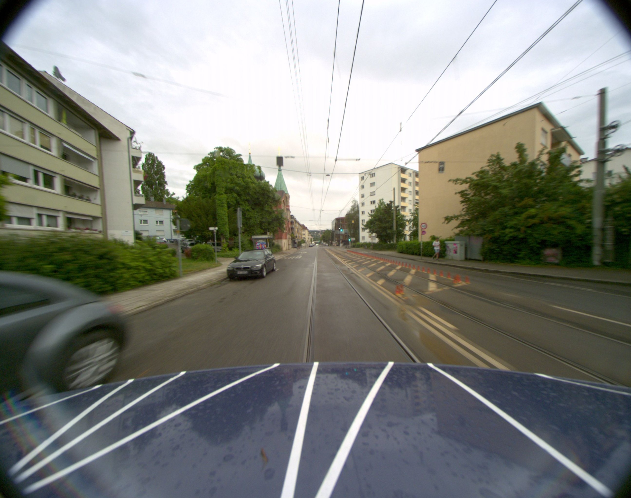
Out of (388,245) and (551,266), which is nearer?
(551,266)

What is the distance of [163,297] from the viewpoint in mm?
7469

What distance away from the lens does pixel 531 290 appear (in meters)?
7.80

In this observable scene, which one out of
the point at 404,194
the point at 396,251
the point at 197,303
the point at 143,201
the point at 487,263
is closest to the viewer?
the point at 197,303

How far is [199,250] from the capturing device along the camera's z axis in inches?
771

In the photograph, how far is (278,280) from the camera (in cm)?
1071

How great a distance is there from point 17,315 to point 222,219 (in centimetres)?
2547

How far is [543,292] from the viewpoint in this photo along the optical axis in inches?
298

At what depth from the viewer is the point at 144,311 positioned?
5.92 metres

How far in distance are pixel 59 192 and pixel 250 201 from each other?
20.0 meters

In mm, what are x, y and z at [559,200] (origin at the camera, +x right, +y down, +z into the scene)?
(15648, -3296, 14273)

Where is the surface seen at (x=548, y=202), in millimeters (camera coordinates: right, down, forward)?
(15798, -3343, 15131)

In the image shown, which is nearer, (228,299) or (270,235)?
(228,299)

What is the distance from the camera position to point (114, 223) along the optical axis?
23.8 m

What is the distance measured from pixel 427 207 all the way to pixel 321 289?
22.7m

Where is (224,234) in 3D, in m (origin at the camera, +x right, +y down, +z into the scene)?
(-10.83, -2.01, 25.92)

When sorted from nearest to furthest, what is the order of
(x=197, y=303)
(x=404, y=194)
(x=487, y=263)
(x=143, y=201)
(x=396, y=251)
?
(x=197, y=303), (x=487, y=263), (x=143, y=201), (x=396, y=251), (x=404, y=194)

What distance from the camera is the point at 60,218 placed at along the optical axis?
1671cm

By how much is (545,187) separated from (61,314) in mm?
21904

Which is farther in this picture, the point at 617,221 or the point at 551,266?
the point at 551,266

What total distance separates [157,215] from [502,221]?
2778 inches

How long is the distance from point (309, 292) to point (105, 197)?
27.7m

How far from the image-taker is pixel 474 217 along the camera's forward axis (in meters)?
18.4
